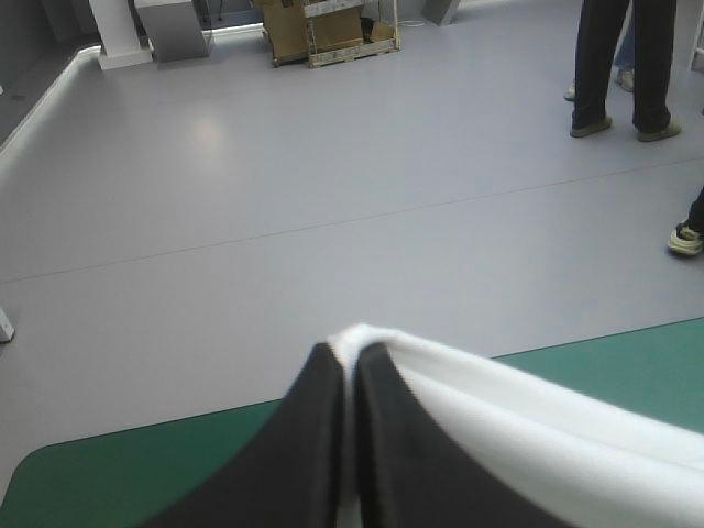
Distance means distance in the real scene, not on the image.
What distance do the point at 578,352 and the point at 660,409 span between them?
10.5cm

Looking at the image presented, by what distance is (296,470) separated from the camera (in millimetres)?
70

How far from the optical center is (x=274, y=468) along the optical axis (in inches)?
2.79

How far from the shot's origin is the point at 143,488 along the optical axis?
586mm

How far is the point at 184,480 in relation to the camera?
58.8 cm

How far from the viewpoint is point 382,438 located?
0.08 meters

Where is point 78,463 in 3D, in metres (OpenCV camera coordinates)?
(-0.304, 0.257, 0.622)

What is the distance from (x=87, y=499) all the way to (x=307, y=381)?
610 mm

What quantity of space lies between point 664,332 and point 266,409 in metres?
0.50

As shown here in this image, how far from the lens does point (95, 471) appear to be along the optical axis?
61.1 centimetres

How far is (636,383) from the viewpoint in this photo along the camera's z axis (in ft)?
2.06

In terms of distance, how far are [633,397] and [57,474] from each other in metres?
0.65

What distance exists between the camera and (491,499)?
0.208 feet

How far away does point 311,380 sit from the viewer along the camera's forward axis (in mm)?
97

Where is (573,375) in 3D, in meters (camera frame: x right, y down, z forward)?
(0.266, 0.164, 0.645)

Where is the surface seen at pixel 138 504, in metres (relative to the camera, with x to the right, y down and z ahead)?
(-0.218, 0.279, 0.572)
